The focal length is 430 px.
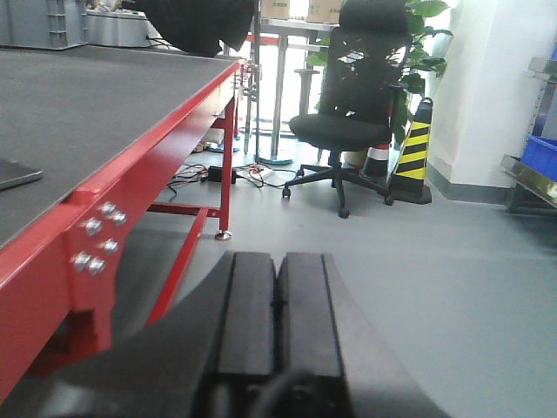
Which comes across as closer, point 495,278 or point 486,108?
point 495,278

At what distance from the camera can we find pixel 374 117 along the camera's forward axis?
2631 mm

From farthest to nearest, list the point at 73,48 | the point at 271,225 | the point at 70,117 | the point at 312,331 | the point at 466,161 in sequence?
the point at 466,161
the point at 271,225
the point at 73,48
the point at 70,117
the point at 312,331

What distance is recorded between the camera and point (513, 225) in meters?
2.351

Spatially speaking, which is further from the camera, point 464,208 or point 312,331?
point 464,208

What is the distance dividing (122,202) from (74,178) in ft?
0.213

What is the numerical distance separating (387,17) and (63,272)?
2485 millimetres

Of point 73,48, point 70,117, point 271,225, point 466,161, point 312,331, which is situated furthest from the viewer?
point 466,161

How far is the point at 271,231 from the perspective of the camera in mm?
2145

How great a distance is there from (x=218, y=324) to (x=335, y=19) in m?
3.061

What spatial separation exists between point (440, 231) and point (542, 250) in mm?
468

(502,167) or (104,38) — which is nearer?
(104,38)

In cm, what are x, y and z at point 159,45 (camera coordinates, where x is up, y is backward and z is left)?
(72.5, -218.4, 55.1)

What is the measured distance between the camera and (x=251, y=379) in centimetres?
7.6

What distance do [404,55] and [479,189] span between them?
0.945 metres

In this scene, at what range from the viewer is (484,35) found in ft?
7.988

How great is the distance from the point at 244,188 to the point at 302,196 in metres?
0.369

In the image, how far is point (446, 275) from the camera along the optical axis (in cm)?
184.0

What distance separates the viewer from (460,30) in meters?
2.736

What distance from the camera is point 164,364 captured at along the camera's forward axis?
0.071 meters

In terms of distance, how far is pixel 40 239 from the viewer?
1.289 feet

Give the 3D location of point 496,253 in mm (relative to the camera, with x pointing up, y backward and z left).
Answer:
(-311, -2049, -1085)

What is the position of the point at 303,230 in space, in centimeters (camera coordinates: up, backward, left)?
(-21.1, -216.4, -17.7)
